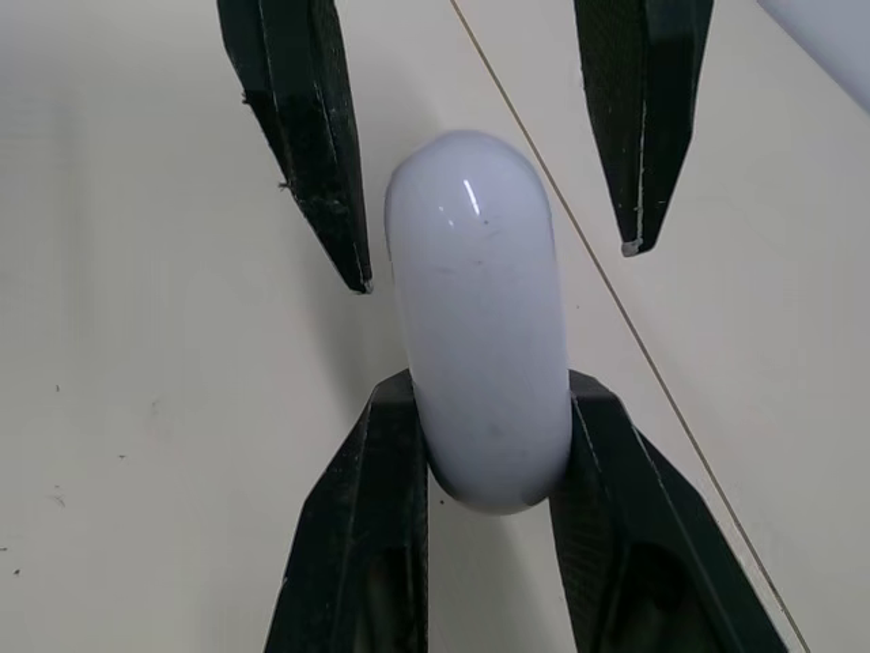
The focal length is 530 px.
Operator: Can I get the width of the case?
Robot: 21 mm, roughly.
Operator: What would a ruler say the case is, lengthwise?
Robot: Around 52 mm long.
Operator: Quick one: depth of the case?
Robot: Approximately 65 mm.
